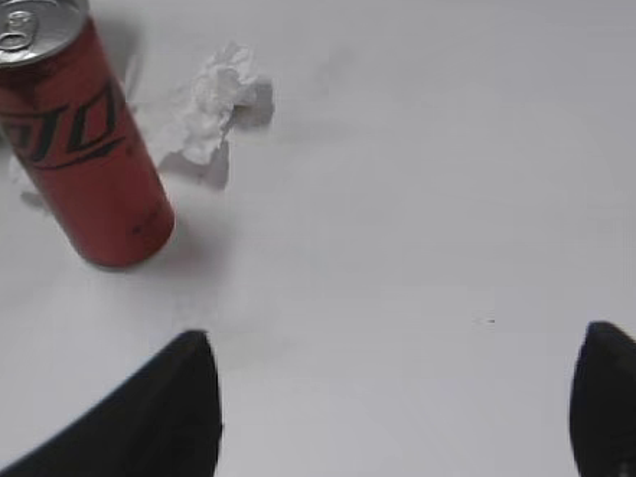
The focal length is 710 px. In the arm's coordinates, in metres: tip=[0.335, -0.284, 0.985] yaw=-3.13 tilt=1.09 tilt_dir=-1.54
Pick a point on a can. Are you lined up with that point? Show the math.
Can: pixel (29, 48)
Where the gripper would land, going straight down: below the image
Error right in the image: about -0.143 m
Error up in the image: about 0.178 m
Image right, in the arm's axes = (cos(yaw), sin(yaw)) = (cos(-3.13), sin(-3.13)) = (-1.000, -0.012)
Image up, in the arm's axes = (-sin(yaw), cos(yaw)) = (0.012, -1.000)
Move = error right * image right + error up * image up = -0.143 * (-1.000, -0.012) + 0.178 * (0.012, -1.000) = (0.145, -0.176) m
New position = tip + move = (0.335, -0.284) + (0.145, -0.176) = (0.480, -0.460) m
Length of the move = sqrt(0.145^2 + (-0.176)^2) = 0.228 m
Lined up (within 0.02 m)? 0.228 >= 0.02, so no
